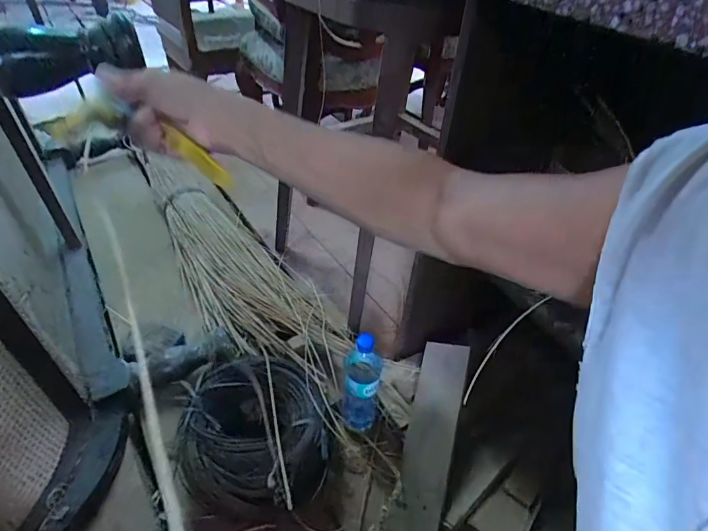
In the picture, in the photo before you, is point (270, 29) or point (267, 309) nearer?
point (267, 309)

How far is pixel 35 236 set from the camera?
1.141m

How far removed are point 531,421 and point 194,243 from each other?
95.9cm

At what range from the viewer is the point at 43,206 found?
1.162 meters

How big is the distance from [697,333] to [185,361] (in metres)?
0.959

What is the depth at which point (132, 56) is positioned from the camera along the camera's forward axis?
1.993 ft

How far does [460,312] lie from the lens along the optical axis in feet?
3.498

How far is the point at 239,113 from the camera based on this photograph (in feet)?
1.349

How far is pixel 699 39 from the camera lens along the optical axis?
14.66 inches

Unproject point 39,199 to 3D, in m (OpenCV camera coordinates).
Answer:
(-0.803, -0.170, 1.154)

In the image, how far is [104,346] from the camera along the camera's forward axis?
1.153 meters

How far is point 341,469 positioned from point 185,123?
2.357 feet

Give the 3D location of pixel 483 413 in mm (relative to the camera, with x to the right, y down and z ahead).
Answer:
(258, 297, 904)

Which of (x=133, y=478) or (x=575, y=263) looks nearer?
(x=575, y=263)

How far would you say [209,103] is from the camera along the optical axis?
1.360 ft

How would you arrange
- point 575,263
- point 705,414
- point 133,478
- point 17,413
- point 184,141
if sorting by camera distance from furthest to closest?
point 133,478 → point 17,413 → point 184,141 → point 575,263 → point 705,414

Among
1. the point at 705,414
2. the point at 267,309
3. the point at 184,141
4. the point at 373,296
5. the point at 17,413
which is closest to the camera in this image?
the point at 705,414

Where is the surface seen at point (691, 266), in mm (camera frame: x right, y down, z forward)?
(150, 0, 201)

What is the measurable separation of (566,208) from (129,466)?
961 millimetres

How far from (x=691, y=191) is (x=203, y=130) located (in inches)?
15.05

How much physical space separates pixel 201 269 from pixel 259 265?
0.522 feet

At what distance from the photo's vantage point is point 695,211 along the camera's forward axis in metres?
0.204

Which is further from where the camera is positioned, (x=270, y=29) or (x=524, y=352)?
(x=270, y=29)
